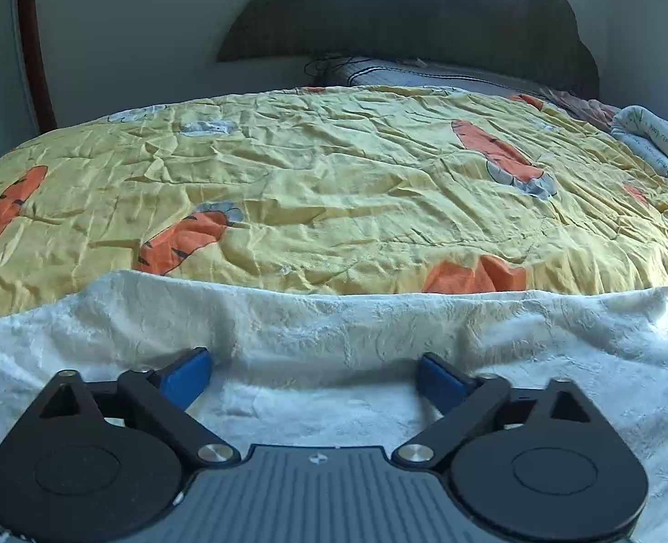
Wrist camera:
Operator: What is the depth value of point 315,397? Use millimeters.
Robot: Close to 138 millimeters.
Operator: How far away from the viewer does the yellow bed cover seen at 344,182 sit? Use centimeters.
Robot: About 27.9 centimeters from the camera.
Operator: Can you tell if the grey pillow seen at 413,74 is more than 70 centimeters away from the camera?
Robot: yes
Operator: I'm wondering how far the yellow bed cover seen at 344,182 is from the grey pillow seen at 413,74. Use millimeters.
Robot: approx 821 millimeters
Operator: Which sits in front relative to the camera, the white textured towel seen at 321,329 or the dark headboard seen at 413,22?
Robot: I'd say the white textured towel.
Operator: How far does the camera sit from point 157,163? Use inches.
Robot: Point 157,163 sits about 12.0 inches away.
